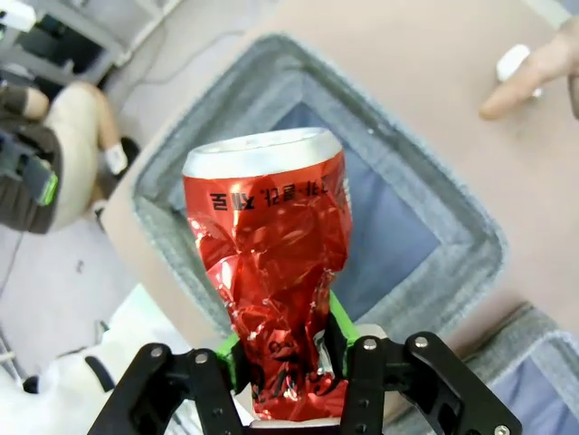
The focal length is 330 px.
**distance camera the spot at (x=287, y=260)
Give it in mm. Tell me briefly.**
Roughly 111 millimeters from the viewpoint.

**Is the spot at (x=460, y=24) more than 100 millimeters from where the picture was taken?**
yes

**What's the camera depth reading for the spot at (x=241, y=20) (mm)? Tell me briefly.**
About 1301 millimeters.

